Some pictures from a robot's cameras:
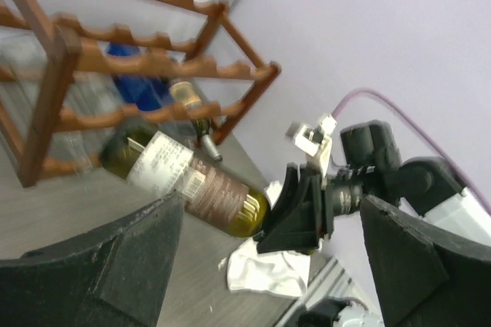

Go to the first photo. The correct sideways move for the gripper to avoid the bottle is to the right.
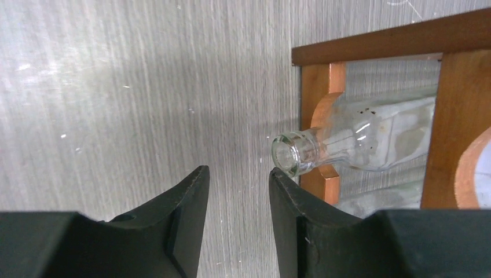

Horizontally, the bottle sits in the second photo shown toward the right.
